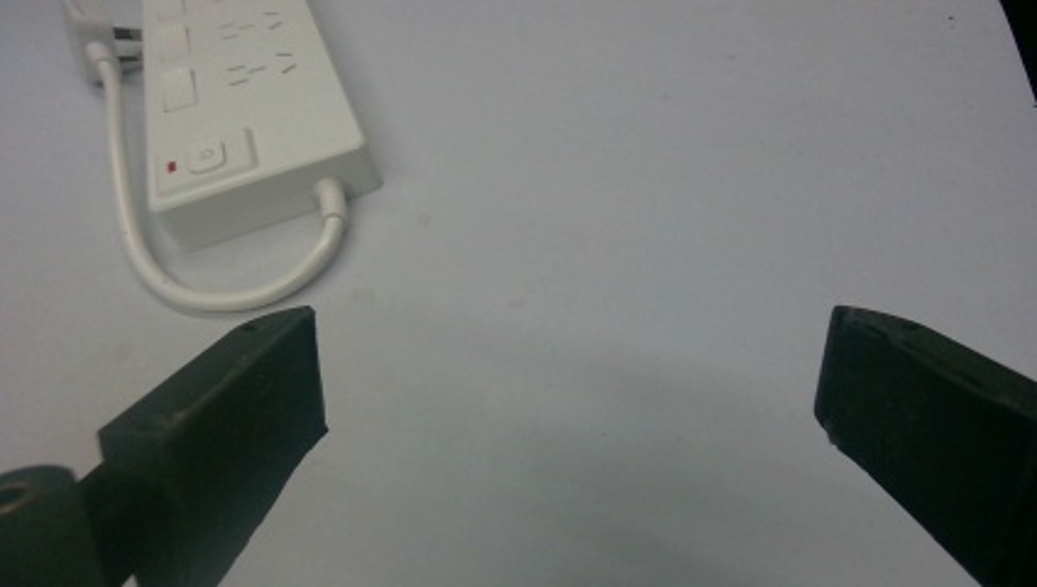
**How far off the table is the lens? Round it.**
Roughly 16 centimeters.

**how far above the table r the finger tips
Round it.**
Roughly 7 centimeters.

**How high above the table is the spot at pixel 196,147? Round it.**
Roughly 3 centimeters.

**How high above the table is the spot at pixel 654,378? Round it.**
Roughly 0 centimeters.

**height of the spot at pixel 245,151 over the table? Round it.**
Roughly 3 centimeters.

